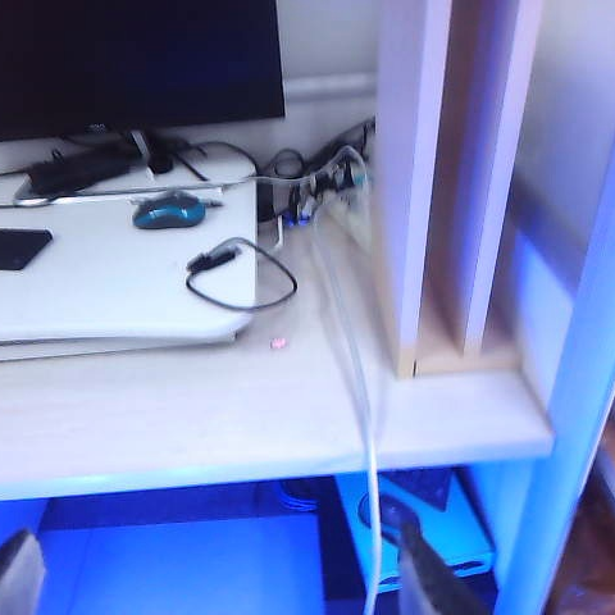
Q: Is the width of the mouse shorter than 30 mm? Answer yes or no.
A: no
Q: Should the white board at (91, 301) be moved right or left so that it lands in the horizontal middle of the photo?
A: right
